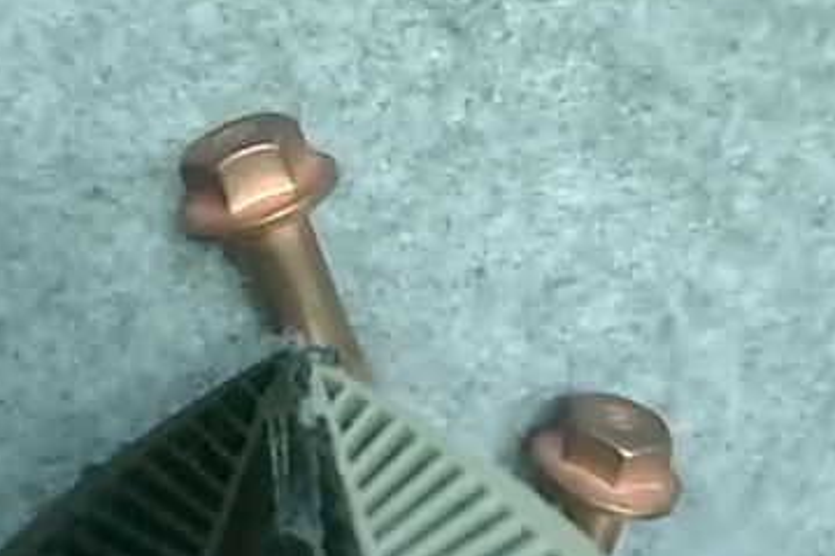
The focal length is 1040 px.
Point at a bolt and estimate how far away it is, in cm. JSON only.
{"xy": [605, 447], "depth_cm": 13.7}
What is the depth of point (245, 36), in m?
0.13
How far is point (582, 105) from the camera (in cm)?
13.9
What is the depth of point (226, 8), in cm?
13.2
